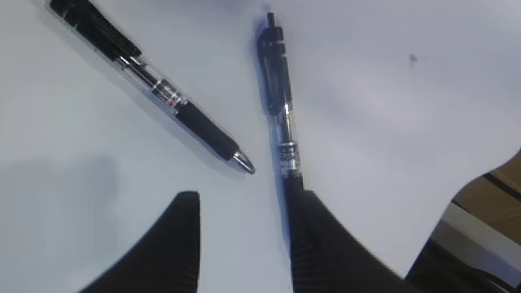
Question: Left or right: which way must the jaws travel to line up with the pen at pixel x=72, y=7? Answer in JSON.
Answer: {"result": "left"}

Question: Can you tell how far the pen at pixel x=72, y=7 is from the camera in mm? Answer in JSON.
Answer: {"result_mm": 224}

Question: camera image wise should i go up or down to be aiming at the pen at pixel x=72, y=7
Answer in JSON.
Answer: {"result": "up"}

